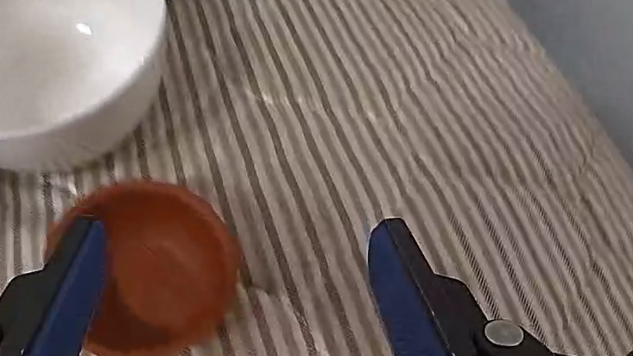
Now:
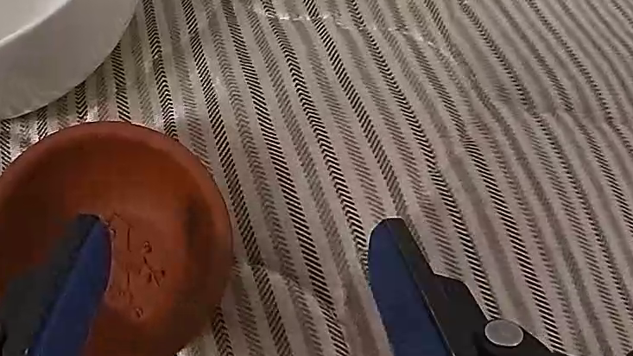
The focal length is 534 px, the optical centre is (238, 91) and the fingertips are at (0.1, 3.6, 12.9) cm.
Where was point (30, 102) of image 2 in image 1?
[71, 161]
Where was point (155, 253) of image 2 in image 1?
[175, 277]
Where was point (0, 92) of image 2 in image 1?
[50, 153]
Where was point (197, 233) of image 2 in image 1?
[208, 263]
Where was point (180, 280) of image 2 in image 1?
[194, 296]
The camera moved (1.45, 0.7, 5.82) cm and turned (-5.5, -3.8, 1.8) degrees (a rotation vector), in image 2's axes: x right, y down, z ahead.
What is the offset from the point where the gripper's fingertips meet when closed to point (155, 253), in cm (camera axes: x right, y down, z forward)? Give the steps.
Same point in image 1: (175, 277)
Lens distortion: small
With the camera's turn undone = (175, 277) rotated by (5.5, 3.8, -1.8) degrees = (217, 222)
Parallax in x = 217 - 155 = 62 px
Pixels from centre = 217 - 238 = -21 px
Depth = (focal length × move right - pixels from centre × move ahead) / parallax = (534 × 1.45 - (-21) × 5.82) / 62 = (774.3 - (-122.22)) / 62 = 896.52 / 62 = 14.5 cm
Right of the camera ≈ -2.4 cm
Down from the camera ≈ 4.6 cm
From the fingertips = (right, down, depth) - fingertips = (-2.4, 4.6, 14.5) - (0.1, 3.6, 12.9) = (-2.5, 1.0, 1.6) cm
Between the fingers? maybe
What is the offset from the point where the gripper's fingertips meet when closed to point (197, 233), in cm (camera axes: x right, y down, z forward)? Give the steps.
Same point in image 1: (208, 263)
Lens distortion: small
With the camera's turn undone = (208, 263) rotated by (5.5, 3.8, -1.8) degrees = (248, 208)
Parallax in x = 248 - 197 = 51 px
Pixels from centre = 248 - 238 = 10 px
Depth = (focal length × move right - pixels from centre × move ahead) / parallax = (534 × 1.45 - 10 × 5.82) / 51 = (774.3 - 58.2) / 51 = 716.1 / 51 = 14.0 cm
Right of the camera = (x - centre x) × depth / focal length = (197 - 238) × 14.0 / 534 = -1.1 cm
Down from the camera = (y - centre y) × depth / focal length = (233 - 91) × 14.0 / 534 = 3.7 cm
From the fingertips = (right, down, depth) - fingertips = (-1.1, 3.7, 14.0) - (0.1, 3.6, 12.9) = (-1.2, 0.1, 1.1) cm
Between the fingers? maybe
